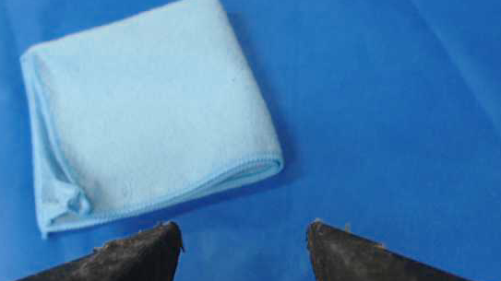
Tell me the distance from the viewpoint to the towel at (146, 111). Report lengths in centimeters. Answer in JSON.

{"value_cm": 36.8}

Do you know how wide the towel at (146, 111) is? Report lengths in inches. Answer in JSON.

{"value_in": 5.5}

